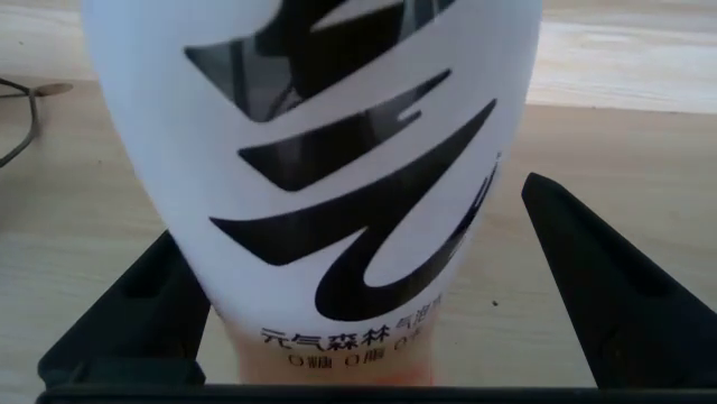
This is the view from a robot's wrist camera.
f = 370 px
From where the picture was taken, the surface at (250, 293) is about 2.6 in away.
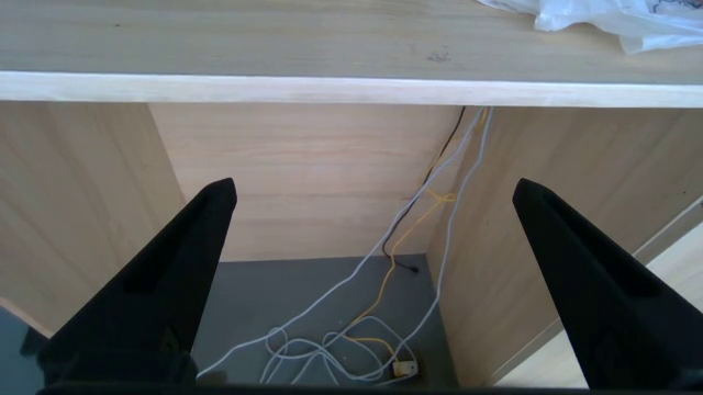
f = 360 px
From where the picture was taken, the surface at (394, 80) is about 8.4 in away.
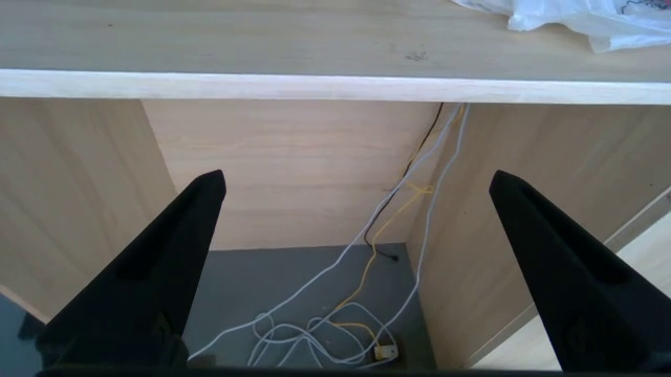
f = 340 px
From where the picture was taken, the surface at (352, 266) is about 47.7 in away.
